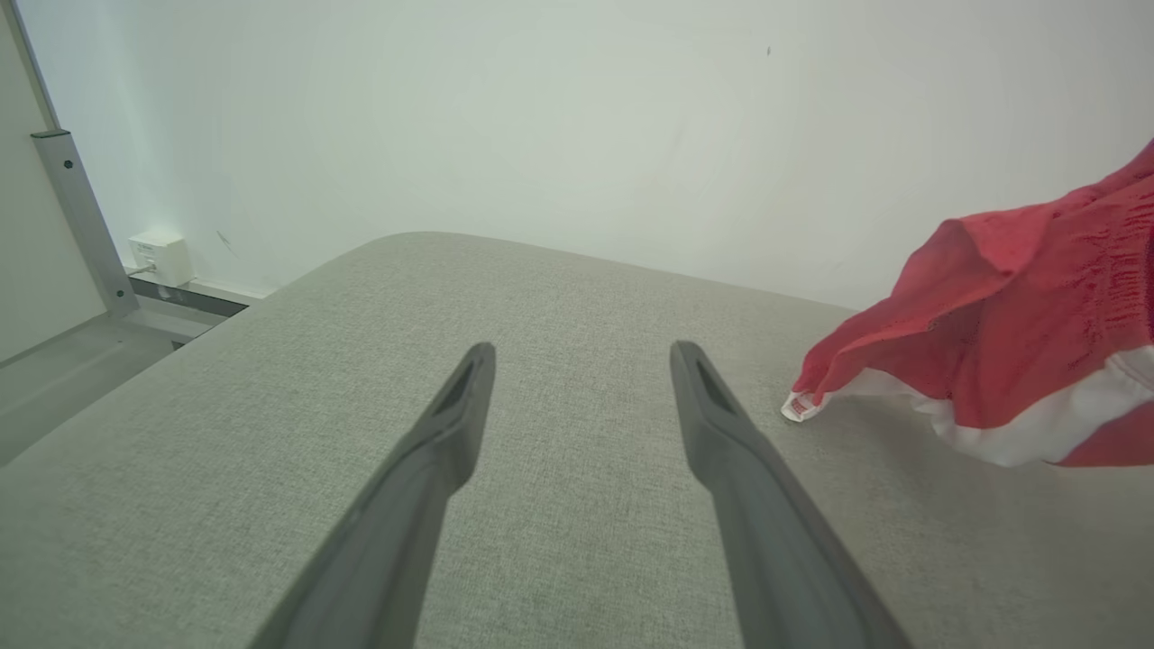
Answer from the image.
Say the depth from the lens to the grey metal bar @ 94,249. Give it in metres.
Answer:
It's roughly 0.65 m from the lens.
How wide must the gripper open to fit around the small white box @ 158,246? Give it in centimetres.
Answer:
It measures about 9 cm.
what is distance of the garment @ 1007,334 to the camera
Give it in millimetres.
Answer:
201 mm from the camera.
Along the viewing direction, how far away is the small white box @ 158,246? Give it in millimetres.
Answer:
I'd say 750 mm.
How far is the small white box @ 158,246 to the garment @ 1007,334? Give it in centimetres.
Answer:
Around 111 cm.
